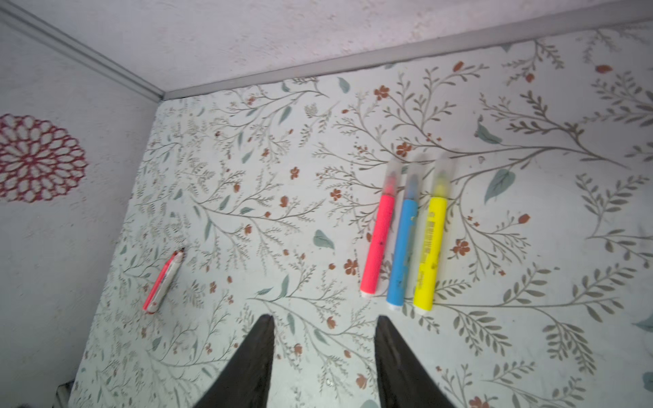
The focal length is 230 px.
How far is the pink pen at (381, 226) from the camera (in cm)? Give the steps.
True size ≈ 13.4 cm
Opposite edges: (366, 297), (396, 160)
Size in the image = √((396 - 366)² + (297 - 160)²) = 140 px
Depth = focal length · true size / size in the image = 230 · 13.4 / 140 = 22.0 cm
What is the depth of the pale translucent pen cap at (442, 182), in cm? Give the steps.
True size ≈ 3.7 cm
Opposite edges: (441, 196), (445, 158)
Size in the image = √((445 - 441)² + (196 - 158)²) = 38 px
Depth = focal length · true size / size in the image = 230 · 3.7 / 38 = 22.4 cm
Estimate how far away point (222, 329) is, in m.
0.328
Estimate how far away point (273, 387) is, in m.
0.268
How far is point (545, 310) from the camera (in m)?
0.169
